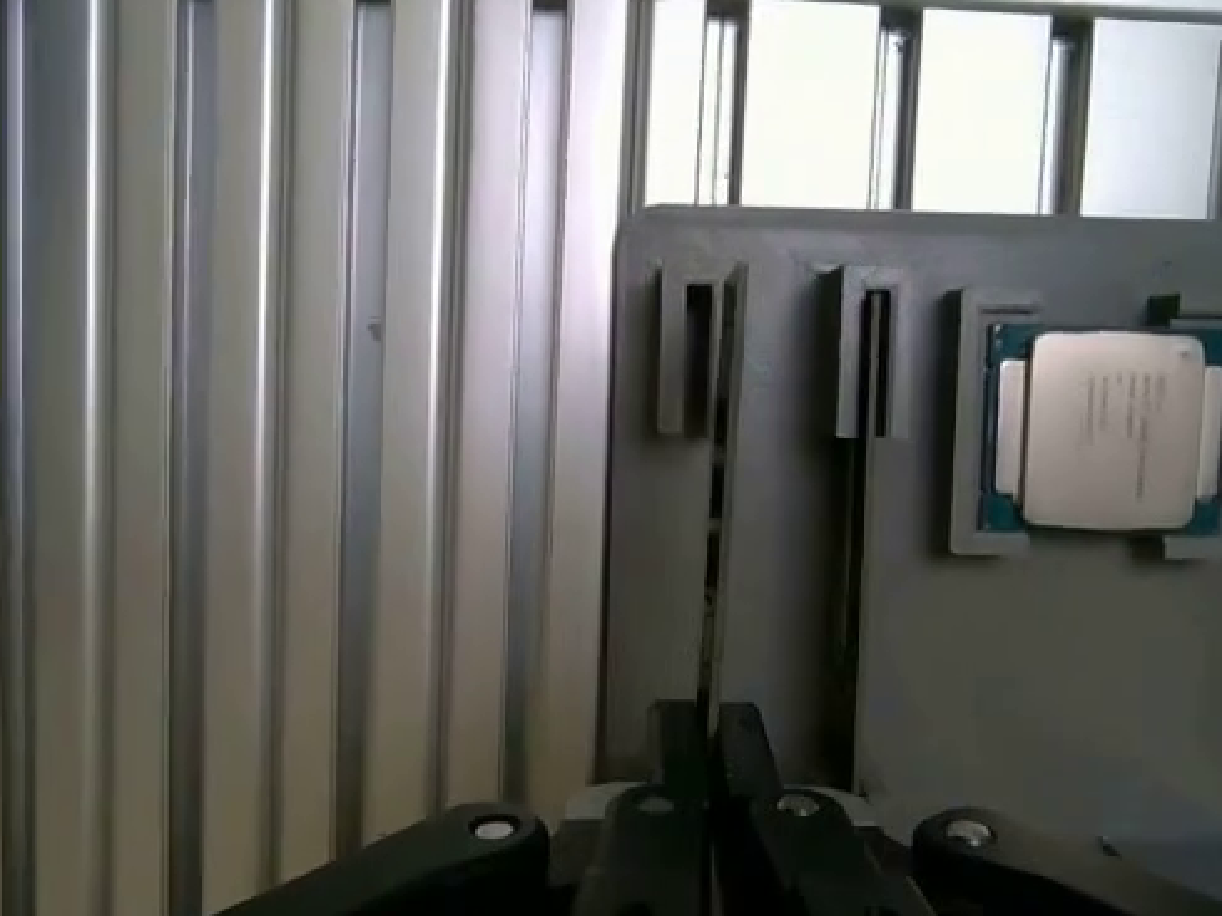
**How wide should I open the fingers to get around the square silver processor near (1113, 431)? Answer in meters.**
I'd say 0.039 m.

